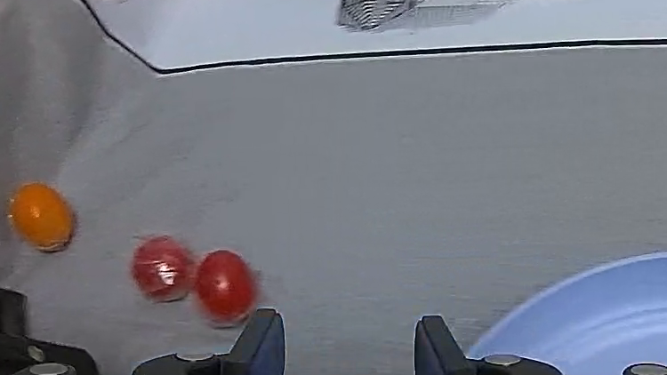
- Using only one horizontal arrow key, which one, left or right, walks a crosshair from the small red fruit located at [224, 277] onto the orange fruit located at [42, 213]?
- Left.
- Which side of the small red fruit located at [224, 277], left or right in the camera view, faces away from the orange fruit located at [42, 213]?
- Right.
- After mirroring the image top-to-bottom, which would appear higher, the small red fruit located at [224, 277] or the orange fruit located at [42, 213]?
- The small red fruit.
